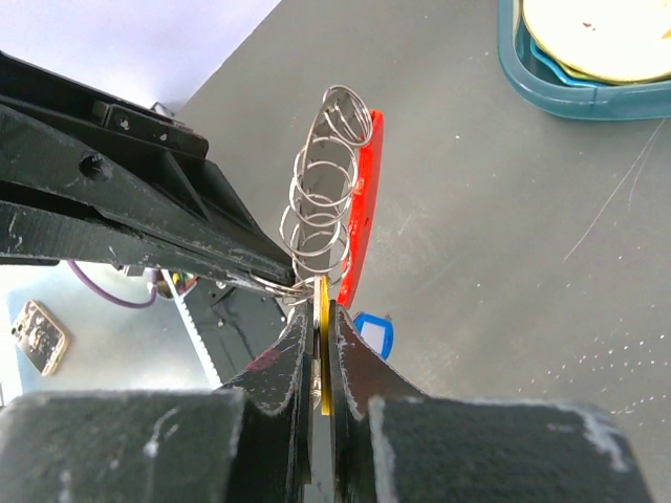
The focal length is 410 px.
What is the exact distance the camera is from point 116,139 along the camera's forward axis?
6.19 inches

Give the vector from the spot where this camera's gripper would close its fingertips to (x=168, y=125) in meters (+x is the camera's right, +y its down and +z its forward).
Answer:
(-0.069, -0.076, 0.028)

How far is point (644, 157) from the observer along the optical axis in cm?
37.0

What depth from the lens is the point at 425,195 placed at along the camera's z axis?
17.93 inches

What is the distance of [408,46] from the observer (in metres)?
0.518

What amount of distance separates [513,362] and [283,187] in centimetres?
34.6

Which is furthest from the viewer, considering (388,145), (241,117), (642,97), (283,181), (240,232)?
(241,117)

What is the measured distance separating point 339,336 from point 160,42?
2.314ft

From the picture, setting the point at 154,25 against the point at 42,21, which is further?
the point at 154,25

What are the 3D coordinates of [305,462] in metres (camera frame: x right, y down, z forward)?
(-0.004, 0.028, 0.055)

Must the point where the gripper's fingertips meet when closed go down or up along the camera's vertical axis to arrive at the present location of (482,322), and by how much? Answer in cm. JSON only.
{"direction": "down", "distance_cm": 4.5}

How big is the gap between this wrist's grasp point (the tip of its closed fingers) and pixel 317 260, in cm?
2.0

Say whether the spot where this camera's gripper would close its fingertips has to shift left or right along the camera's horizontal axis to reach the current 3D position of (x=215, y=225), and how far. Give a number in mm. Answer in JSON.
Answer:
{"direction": "left", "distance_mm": 42}

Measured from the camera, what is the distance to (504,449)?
0.032 meters

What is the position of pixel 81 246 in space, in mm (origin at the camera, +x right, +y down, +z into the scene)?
(-89, -3, 142)

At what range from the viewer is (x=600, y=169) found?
384 mm

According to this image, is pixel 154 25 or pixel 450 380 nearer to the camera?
pixel 450 380

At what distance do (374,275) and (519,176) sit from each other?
0.593 ft

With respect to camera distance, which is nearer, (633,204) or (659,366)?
(659,366)

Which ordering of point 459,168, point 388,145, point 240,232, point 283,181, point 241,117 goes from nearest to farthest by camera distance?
point 240,232 < point 459,168 < point 388,145 < point 283,181 < point 241,117

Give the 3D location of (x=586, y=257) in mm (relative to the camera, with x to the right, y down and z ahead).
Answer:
(228, 2, 370)

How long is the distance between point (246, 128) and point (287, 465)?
1.992 feet

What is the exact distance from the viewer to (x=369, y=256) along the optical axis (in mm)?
466

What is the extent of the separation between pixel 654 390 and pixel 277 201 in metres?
0.438

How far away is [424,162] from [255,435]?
45.9cm

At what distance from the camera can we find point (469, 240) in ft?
1.381

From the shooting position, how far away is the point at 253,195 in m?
0.569
